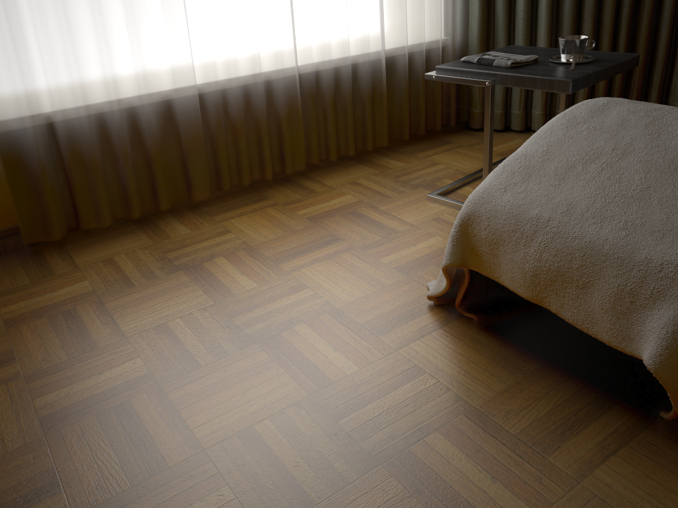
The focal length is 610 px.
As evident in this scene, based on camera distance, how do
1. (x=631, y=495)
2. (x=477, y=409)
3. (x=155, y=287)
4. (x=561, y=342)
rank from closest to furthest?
(x=631, y=495) < (x=477, y=409) < (x=561, y=342) < (x=155, y=287)

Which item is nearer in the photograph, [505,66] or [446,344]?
[446,344]

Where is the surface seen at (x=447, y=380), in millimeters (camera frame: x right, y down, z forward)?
(249, 289, 1439)

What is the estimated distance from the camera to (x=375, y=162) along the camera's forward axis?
282cm

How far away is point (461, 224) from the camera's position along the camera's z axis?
4.88ft

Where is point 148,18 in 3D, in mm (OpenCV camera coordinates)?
(-677, -838, 2121)

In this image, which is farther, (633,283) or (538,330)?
(538,330)

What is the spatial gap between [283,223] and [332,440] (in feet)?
3.67

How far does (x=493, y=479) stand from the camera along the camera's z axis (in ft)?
3.88

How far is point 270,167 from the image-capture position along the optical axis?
2575 millimetres

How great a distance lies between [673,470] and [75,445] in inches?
46.8

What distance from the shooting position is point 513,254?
4.53 feet

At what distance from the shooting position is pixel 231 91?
237cm

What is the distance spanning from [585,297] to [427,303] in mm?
544

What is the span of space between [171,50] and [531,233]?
149 cm

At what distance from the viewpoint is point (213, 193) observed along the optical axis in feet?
8.55

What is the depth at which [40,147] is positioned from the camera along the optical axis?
204 centimetres

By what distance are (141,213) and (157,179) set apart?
15 centimetres

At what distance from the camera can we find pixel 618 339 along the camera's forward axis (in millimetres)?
1194

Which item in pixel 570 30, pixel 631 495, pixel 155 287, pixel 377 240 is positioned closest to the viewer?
pixel 631 495

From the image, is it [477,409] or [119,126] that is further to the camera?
[119,126]

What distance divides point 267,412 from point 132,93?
1.36 m

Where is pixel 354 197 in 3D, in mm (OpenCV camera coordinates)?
(64, -230, 2463)
